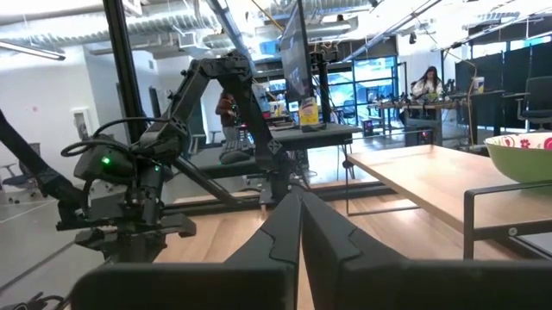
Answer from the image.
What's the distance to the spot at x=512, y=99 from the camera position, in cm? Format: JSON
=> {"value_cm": 385.1}
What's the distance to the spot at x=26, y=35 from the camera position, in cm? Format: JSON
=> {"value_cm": 369.0}
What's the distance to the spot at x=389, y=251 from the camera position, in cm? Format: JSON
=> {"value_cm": 6.4}
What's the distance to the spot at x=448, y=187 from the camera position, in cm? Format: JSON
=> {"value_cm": 34.9}
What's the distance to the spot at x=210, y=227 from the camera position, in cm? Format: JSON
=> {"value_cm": 67.6}
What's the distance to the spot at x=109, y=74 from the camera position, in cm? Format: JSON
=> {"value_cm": 439.9}
